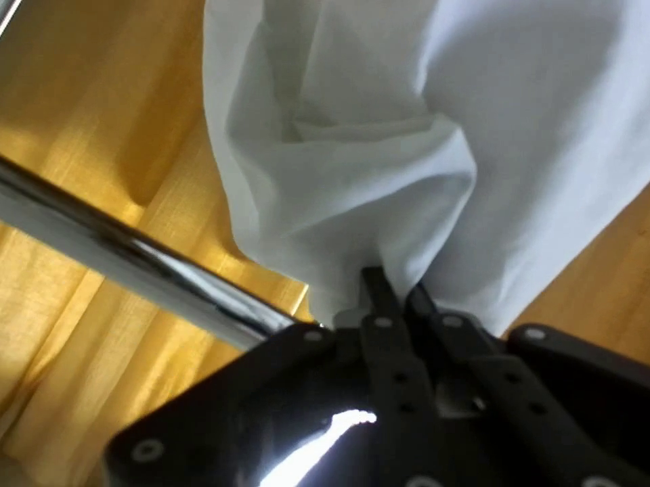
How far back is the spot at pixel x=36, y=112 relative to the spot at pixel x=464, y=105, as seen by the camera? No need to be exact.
33 inches.
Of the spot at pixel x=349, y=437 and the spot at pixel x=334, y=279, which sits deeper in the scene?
The spot at pixel x=334, y=279.
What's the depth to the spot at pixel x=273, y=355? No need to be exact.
4 inches.
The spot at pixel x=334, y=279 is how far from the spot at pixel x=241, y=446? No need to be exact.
3 inches.
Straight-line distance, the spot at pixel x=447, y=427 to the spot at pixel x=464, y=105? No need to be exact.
4 inches.
